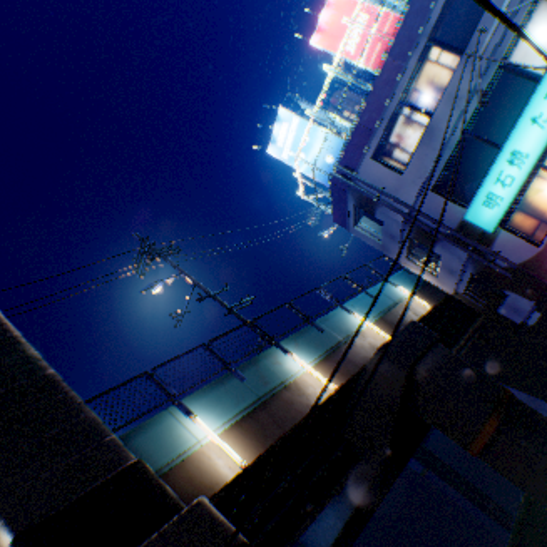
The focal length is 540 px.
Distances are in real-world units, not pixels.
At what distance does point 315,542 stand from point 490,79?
20.0 meters

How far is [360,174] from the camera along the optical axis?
24133mm

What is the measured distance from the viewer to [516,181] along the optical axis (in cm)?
2069

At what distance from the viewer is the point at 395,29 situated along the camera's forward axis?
77.1 feet

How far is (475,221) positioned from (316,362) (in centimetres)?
880

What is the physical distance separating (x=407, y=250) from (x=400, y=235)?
47.5 inches

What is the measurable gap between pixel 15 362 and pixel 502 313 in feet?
64.1

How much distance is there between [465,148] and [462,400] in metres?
10.0

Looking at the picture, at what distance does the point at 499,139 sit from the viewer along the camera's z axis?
21.3m

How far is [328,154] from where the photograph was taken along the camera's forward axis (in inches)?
1036

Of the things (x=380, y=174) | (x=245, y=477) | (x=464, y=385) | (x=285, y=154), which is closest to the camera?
(x=245, y=477)

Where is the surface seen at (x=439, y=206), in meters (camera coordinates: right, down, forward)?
(6.91, -2.95, 22.58)

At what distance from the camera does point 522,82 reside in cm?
2039

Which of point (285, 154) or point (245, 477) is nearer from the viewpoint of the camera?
point (245, 477)

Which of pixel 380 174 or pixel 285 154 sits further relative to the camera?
pixel 285 154

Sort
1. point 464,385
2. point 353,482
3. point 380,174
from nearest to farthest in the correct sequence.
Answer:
point 464,385
point 353,482
point 380,174

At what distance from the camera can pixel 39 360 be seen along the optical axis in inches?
535

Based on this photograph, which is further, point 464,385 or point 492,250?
point 492,250

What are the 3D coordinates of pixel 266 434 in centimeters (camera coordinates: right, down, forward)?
(-22, 437, 1553)

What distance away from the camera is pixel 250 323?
64.0 ft

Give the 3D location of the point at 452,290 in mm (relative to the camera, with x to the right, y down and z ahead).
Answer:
(8256, 592, 25432)

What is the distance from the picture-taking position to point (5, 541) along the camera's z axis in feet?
33.5

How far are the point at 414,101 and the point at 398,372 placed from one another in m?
11.4
